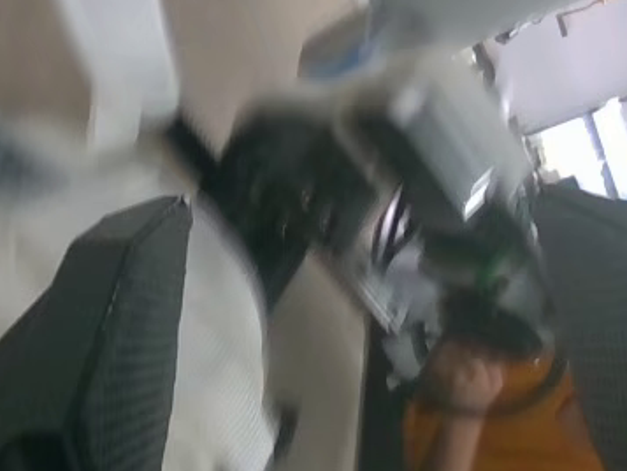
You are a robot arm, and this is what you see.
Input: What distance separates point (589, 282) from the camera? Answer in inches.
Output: Its depth is about 3.4 in.
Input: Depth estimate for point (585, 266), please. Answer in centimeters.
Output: The camera is 8.7 cm from point (585, 266).
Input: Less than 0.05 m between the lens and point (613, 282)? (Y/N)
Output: N.
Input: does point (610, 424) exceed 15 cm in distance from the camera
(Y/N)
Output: N.
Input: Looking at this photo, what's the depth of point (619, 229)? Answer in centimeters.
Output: 8.1 cm, roughly.
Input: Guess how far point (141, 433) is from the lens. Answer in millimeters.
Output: 77 mm from the camera.
